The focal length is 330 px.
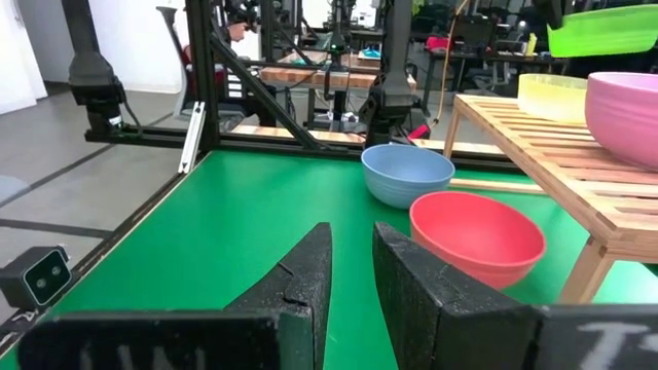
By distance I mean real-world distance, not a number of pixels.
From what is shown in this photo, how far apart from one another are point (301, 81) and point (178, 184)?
1.287 metres

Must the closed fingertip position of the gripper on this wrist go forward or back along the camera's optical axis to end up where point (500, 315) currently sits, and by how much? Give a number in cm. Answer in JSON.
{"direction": "back", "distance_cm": 6.4}

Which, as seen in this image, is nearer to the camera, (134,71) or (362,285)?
(362,285)

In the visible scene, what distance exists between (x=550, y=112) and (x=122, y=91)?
82.6 cm

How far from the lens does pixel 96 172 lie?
8.866 feet

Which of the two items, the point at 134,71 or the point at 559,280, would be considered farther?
the point at 134,71

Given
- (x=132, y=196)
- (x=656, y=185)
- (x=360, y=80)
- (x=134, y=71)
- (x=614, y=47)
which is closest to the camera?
(x=656, y=185)

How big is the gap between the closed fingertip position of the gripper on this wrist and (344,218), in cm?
40.4

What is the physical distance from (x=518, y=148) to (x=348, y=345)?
0.846ft

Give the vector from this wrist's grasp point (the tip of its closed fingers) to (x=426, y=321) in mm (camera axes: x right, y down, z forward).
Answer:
(9, 9, -42)

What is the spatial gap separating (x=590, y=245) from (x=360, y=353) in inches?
8.15

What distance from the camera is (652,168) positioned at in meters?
0.295

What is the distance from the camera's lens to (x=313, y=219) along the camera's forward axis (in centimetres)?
50.7

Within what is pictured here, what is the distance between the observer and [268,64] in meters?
1.942

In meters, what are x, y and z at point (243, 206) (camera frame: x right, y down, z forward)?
(-0.136, 0.034, 0.531)

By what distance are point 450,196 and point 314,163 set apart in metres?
0.317

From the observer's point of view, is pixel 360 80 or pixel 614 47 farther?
pixel 360 80

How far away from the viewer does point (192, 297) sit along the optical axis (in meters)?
0.357

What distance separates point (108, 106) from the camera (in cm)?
72.8

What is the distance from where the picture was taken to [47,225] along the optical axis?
2026mm

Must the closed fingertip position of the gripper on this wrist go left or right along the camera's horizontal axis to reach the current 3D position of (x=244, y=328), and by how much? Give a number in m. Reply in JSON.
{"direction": "left", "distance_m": 0.019}

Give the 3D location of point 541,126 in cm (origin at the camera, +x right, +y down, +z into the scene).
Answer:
(26.5, -7.2, 41.2)

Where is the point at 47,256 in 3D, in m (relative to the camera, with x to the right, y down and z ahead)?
(-0.281, 0.072, 0.330)

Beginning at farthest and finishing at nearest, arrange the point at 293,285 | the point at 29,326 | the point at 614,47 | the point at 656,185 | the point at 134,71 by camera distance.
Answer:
1. the point at 134,71
2. the point at 614,47
3. the point at 29,326
4. the point at 656,185
5. the point at 293,285

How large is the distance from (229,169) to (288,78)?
4.093ft

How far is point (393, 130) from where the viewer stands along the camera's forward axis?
0.694m

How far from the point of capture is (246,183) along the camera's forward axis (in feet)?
1.974
